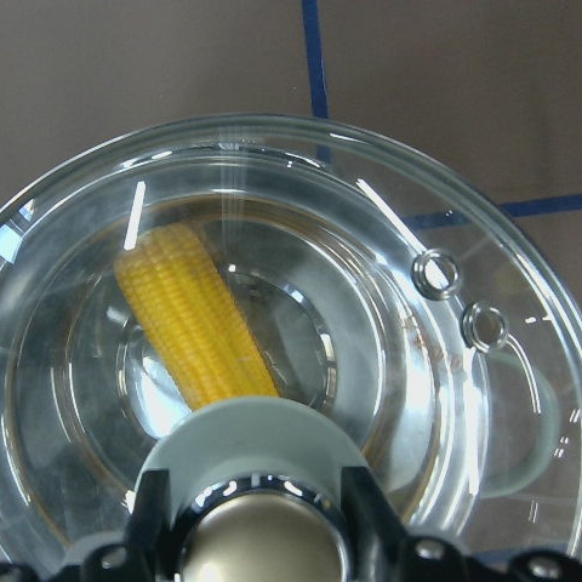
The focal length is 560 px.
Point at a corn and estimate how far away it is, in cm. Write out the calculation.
Pixel: (187, 312)
Opposite edges: (152, 345), (235, 301)
Size in pixels = √((235 - 152)² + (345 - 301)²) = 94 px
Actual size ≈ 5.0 cm
Depth = focal length · actual size / size in pixels = 560 · 5.0 / 94 = 29.8 cm
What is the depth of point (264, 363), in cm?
32.5
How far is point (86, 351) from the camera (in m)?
0.314
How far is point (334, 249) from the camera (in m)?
0.281
